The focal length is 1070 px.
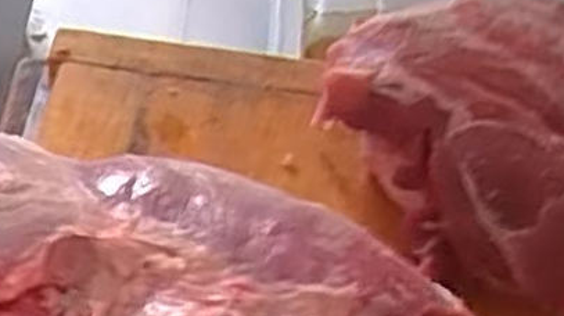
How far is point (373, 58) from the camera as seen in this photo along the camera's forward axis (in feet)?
1.904

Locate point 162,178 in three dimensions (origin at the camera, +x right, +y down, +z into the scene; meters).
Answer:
(-0.058, 0.010, 0.520)

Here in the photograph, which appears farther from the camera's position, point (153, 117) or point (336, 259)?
point (153, 117)

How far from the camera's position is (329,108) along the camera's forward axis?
605 mm

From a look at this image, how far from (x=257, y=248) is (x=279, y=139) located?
0.540ft

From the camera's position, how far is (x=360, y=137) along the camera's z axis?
60.7 cm

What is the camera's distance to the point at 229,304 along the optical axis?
0.454 meters

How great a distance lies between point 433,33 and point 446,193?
93 mm

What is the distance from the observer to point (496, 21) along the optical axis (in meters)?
0.599

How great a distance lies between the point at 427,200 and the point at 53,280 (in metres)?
0.212

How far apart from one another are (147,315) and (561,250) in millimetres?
205

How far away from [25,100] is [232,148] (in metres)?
0.158

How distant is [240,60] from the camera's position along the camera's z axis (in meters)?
0.659

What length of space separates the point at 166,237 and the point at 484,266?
6.68 inches

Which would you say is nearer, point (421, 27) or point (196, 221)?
point (196, 221)

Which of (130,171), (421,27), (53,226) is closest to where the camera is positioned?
(53,226)

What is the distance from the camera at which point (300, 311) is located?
0.450 meters

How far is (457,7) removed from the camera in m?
0.595

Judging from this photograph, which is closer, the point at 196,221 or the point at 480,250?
the point at 196,221

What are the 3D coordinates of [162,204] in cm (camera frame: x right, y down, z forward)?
(-5.6, 2.2, 50.0)

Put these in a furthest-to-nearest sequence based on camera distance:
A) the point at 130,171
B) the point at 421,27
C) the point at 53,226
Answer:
the point at 421,27 → the point at 130,171 → the point at 53,226

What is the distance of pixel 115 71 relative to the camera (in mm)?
657

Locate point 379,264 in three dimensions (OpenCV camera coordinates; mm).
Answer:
(44, 48, 482)
